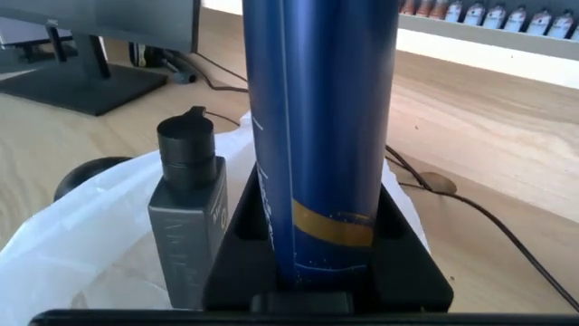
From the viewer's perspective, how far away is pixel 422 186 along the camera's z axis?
1.114 feet

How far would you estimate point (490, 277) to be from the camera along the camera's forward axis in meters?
0.250

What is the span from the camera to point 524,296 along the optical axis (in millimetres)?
235

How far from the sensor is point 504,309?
232 millimetres
